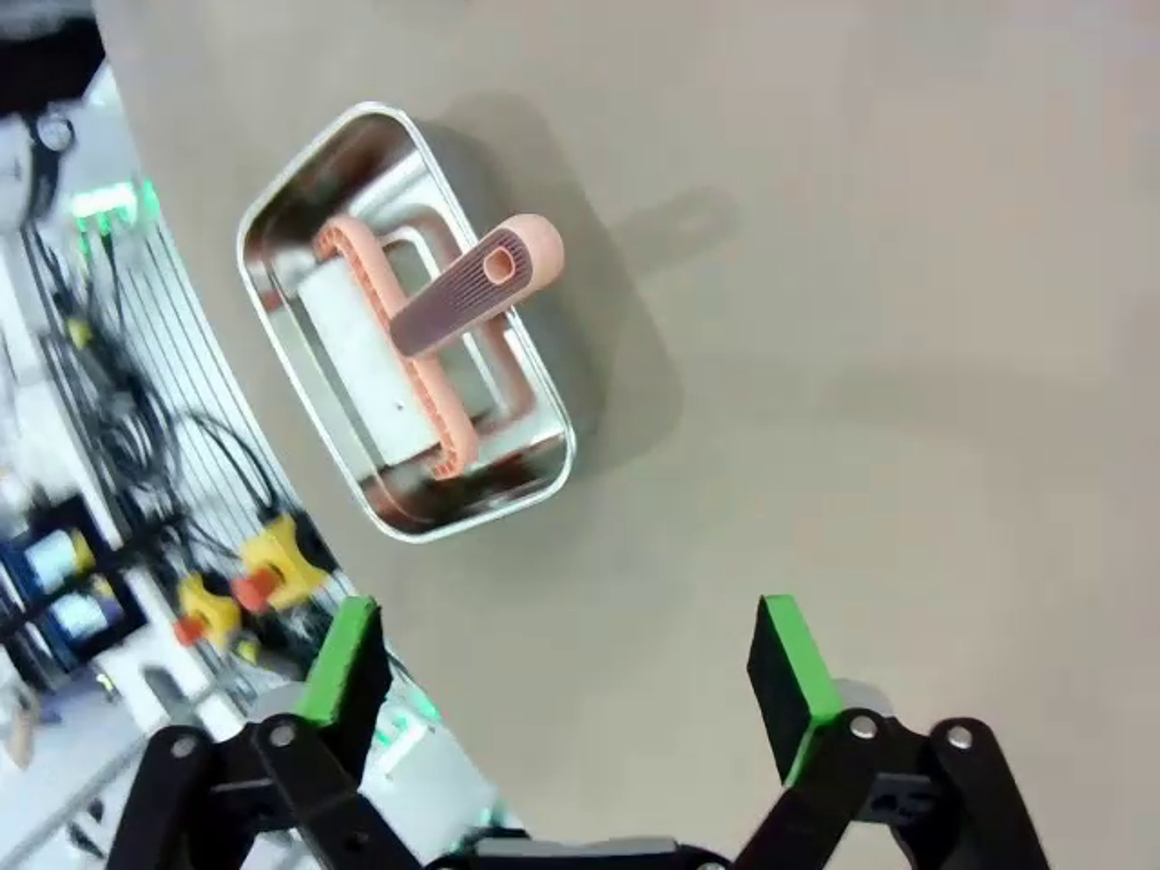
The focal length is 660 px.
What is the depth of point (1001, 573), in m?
0.263
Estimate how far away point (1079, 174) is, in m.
0.193
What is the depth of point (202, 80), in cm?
32.7
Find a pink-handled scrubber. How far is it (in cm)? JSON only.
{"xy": [517, 258], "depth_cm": 20.2}
